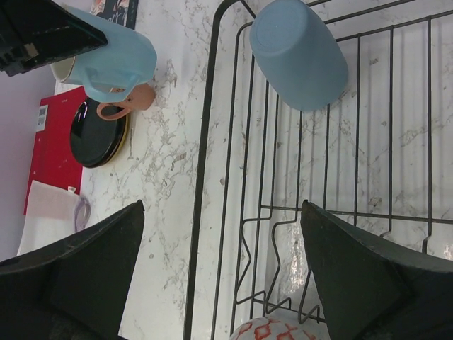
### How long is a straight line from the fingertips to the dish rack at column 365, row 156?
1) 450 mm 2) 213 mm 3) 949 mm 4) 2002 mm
2

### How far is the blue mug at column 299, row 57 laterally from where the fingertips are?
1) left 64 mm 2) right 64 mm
2

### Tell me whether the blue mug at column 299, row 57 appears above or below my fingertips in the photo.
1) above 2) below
1

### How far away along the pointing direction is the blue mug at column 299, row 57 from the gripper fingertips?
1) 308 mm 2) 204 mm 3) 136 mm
3

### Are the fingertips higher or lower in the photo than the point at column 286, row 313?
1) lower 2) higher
2

